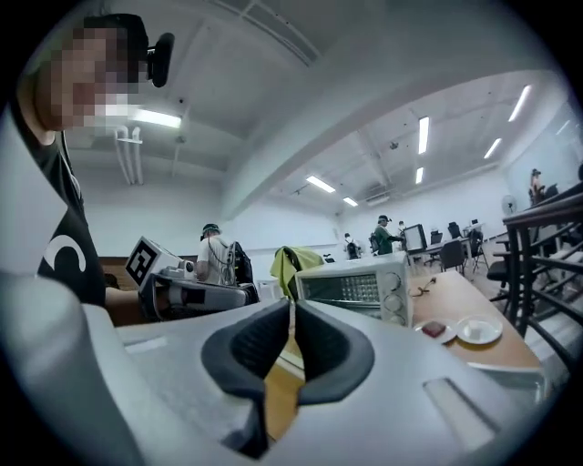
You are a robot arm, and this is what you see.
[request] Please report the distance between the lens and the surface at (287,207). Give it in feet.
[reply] Approximately 14.2 feet.
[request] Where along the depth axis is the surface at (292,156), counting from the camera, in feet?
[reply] Approximately 4.7 feet.
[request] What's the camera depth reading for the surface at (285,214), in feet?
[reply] Approximately 13.7 feet.
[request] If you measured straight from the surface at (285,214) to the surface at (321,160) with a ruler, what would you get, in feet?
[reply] Approximately 6.1 feet.
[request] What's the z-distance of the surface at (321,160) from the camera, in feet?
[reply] Approximately 10.7 feet.
